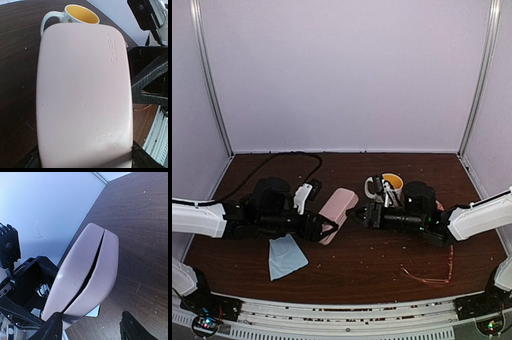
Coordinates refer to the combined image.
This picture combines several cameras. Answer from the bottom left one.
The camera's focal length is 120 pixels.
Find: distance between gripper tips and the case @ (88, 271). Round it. Roughly 2 inches.
